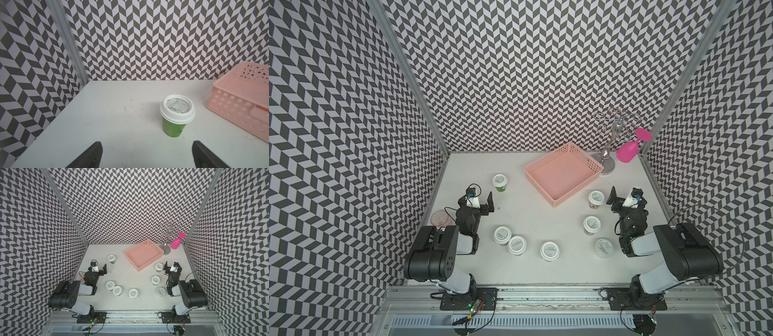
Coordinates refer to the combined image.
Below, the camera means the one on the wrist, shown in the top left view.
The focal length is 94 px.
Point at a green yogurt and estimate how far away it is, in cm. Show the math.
Position in the image: (174, 120)
Endpoints: (162, 117), (195, 112)
Apparent size = √((195 − 162)² + (117 − 112)²) = 33 px
Actual size ≈ 6.5 cm
Distance from the camera = focal length × actual size / apparent size = 94 × 6.5 / 33 = 18.5 cm
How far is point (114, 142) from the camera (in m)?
0.21
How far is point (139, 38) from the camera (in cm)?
39.3
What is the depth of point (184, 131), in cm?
23.6
